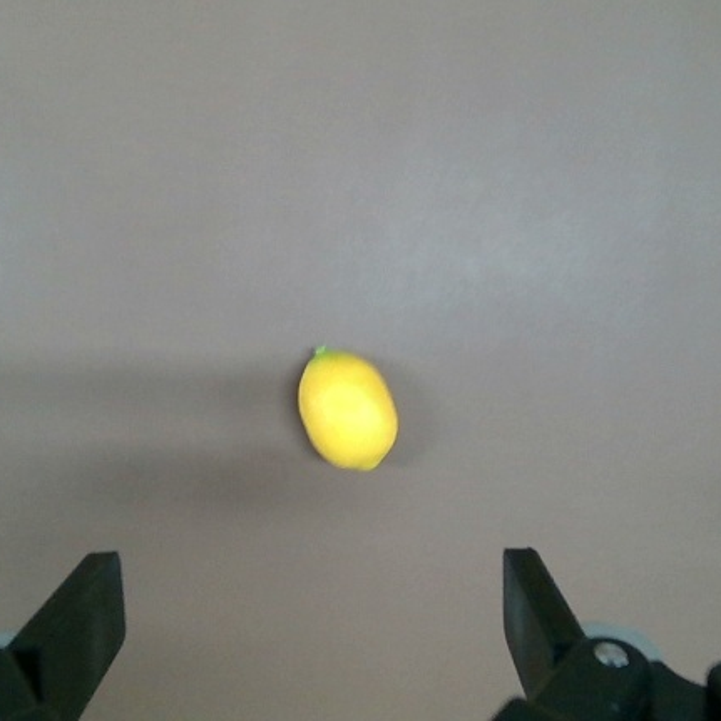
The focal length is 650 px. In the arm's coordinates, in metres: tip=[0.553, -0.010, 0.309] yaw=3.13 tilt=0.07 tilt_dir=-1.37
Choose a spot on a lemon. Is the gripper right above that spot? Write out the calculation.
Lemon: pixel (343, 395)
Where the gripper would land: (343, 391)
Error right in the picture ≈ 0.000 m
Error up in the picture ≈ -0.003 m
Picture right, in the arm's axes = (cos(yaw), sin(yaw)) = (cos(3.13), sin(3.13)) = (-1.000, 0.012)
Picture up, in the arm's axes = (-sin(yaw), cos(yaw)) = (-0.012, -1.000)
Move = error right · picture right + error up · picture up = 0.000 · (-1.000, 0.012) + (-0.003) · (-0.012, -1.000) = (0.000, 0.003) m
New position = tip + move = (0.553, -0.010) + (0.000, 0.003) = (0.553, -0.007) m
Distance to move = √(0.000² + 0.003²) = 0.003 m
Lined up (within 0.02 m)? 0.003 < 0.02, so yes
